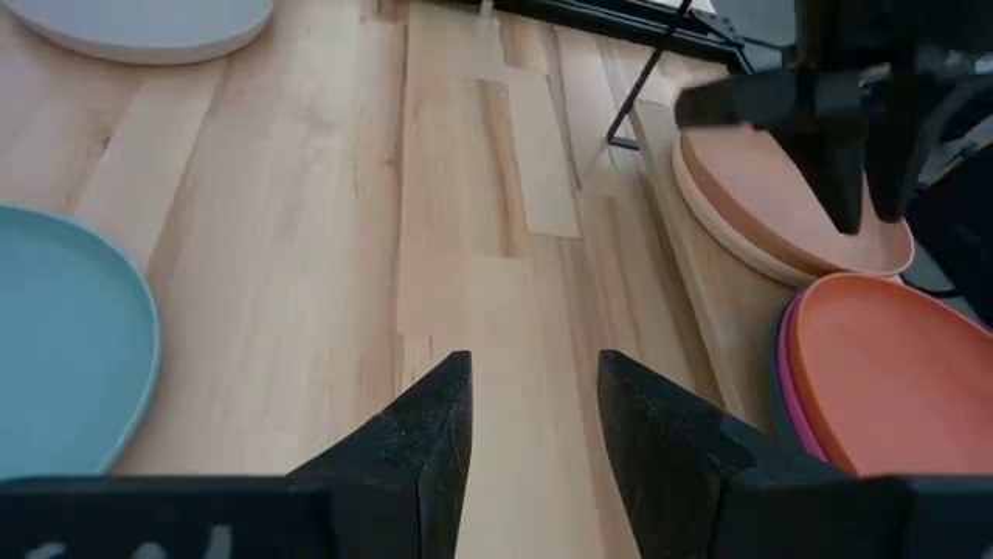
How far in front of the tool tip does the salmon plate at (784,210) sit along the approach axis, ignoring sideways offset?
~243 millimeters
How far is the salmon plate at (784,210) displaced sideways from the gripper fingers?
Right: 189 millimeters
